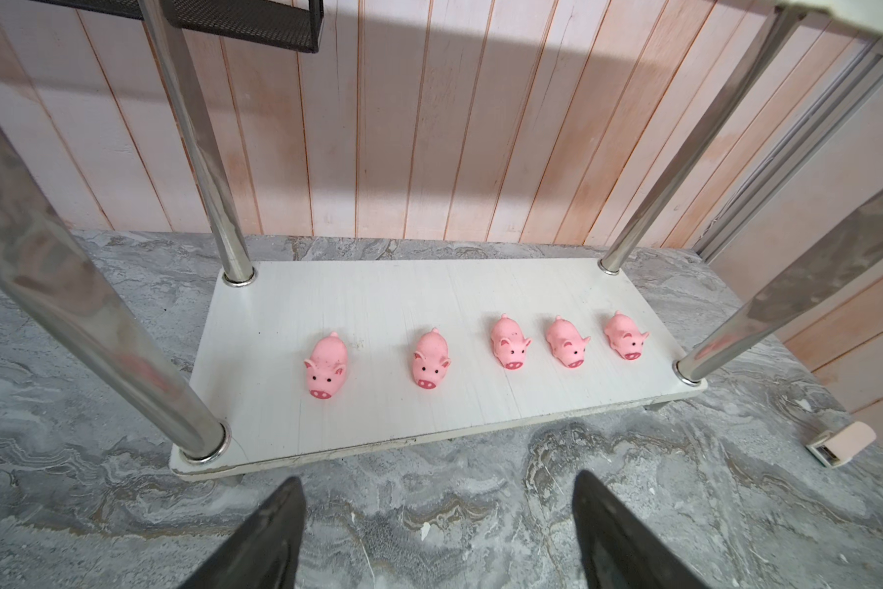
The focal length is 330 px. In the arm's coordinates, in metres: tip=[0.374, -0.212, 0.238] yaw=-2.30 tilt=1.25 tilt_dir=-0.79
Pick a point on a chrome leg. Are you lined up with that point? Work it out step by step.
Chrome leg: pixel (166, 38)
Spot straight below the gripper: (386, 588)
Gap right in the picture: about -0.172 m
Gap up in the picture: about 0.212 m
Picture right, in the arm's axes = (cos(yaw), sin(yaw)) = (cos(-2.30), sin(-2.30)) = (-0.666, -0.746)
Picture up, in the arm's axes = (-sin(yaw), cos(yaw)) = (0.746, -0.666)
Move = gap right * picture right + gap up * picture up = -0.172 * (-0.666, -0.746) + 0.212 * (0.746, -0.666) = (0.273, -0.013) m
Target = tip + move = (0.374, -0.212) + (0.273, -0.013) = (0.647, -0.225) m
Length of the move = sqrt(0.273^2 + (-0.013)^2) = 0.273 m
Lined up (within 0.02 m)? 0.273 >= 0.02, so no
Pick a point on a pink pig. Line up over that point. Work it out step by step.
Pink pig: pixel (327, 361)
Spot straight below the gripper: (386, 588)
Gap right in the picture: about -0.067 m
Gap up in the picture: about 0.121 m
Picture right, in the arm's axes = (cos(yaw), sin(yaw)) = (cos(-2.30), sin(-2.30)) = (-0.666, -0.746)
Picture up, in the arm's axes = (-sin(yaw), cos(yaw)) = (0.746, -0.666)
Move = gap right * picture right + gap up * picture up = -0.067 * (-0.666, -0.746) + 0.121 * (0.746, -0.666) = (0.135, -0.031) m
Target = tip + move = (0.374, -0.212) + (0.135, -0.031) = (0.509, -0.243) m
Length of the move = sqrt(0.135^2 + (-0.031)^2) = 0.139 m
Lined up already (within 0.02 m)? 0.139 >= 0.02, so no
